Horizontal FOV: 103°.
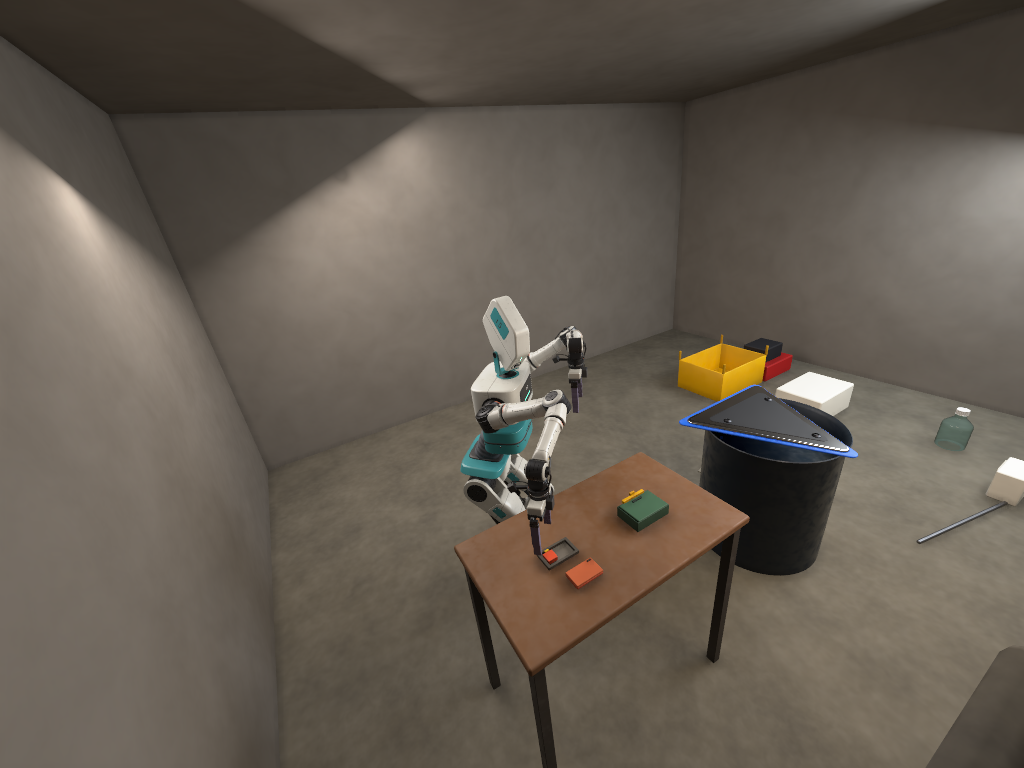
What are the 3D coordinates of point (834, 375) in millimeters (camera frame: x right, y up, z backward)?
(3029, 80, -3848)

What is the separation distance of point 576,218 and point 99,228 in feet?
11.800

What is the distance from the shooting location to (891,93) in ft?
10.018

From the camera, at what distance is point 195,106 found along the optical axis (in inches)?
95.64

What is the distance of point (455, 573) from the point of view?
229.4cm

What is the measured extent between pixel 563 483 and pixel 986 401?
3299 millimetres

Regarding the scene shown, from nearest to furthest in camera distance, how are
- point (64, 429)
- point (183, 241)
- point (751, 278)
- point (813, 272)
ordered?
point (64, 429), point (183, 241), point (813, 272), point (751, 278)

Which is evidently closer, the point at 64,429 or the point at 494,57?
the point at 64,429

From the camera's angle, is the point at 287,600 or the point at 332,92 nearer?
the point at 287,600

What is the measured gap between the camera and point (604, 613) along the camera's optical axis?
1.144 m

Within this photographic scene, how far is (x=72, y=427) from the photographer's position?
102.8 centimetres

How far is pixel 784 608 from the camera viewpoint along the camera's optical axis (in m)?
1.910

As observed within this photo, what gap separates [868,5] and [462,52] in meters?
2.111

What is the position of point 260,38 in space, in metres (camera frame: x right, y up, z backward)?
(-1.005, 1.381, -1.637)

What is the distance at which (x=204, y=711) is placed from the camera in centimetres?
117.8

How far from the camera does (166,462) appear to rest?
1509 millimetres

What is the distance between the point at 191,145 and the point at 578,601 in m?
3.384

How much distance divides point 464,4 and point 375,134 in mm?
1778

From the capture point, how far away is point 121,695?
0.875 metres

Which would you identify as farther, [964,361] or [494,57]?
[964,361]

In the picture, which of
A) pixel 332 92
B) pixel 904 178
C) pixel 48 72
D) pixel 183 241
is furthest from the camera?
pixel 904 178

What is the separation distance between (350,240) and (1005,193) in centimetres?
458.7

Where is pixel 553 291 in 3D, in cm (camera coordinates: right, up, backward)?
(43.8, 97.7, -432.8)
